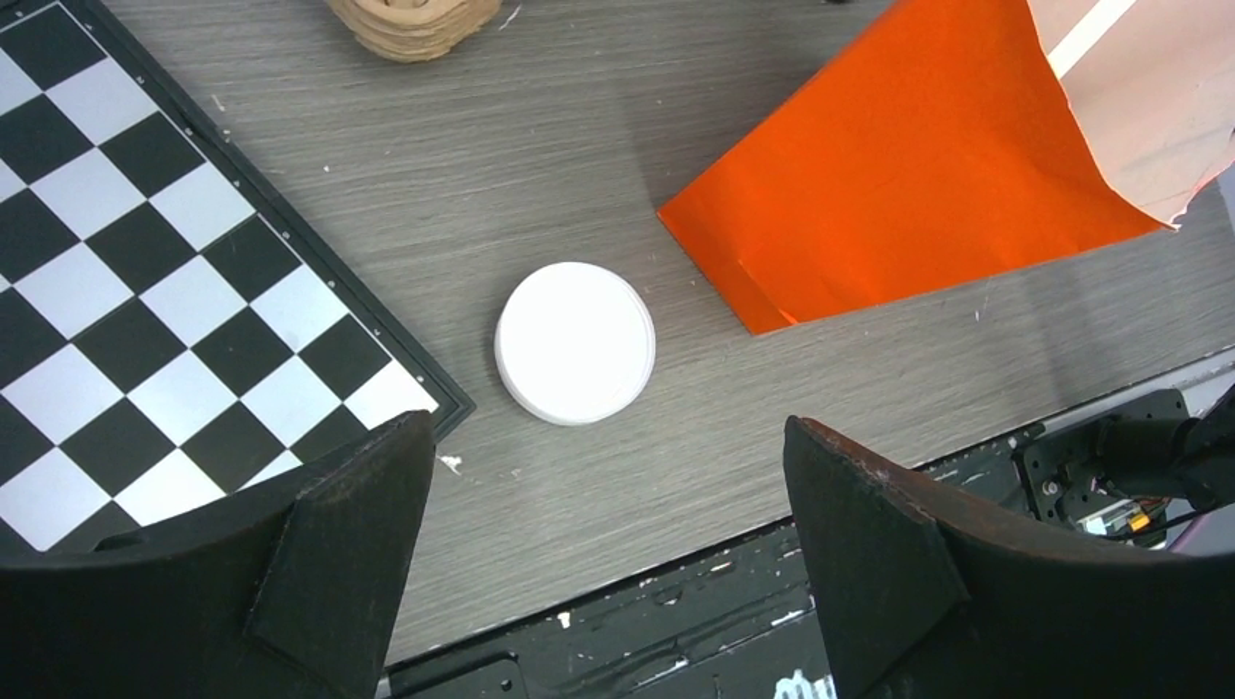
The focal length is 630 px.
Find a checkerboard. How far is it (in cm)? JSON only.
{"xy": [203, 360], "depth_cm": 32.1}
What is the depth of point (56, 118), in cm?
31.5
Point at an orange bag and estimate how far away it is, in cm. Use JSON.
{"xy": [915, 182], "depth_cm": 25.7}
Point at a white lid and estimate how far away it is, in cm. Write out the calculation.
Position in the image: (577, 334)
Edge pixels: (575, 262), (575, 424)
Apparent size = 424 - 262 = 162 px
True size ≈ 9.3 cm
Distance from the camera = focal length * true size / apparent size = 630 * 9.3 / 162 = 36.2 cm
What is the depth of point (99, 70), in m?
0.323
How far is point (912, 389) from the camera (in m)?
0.480
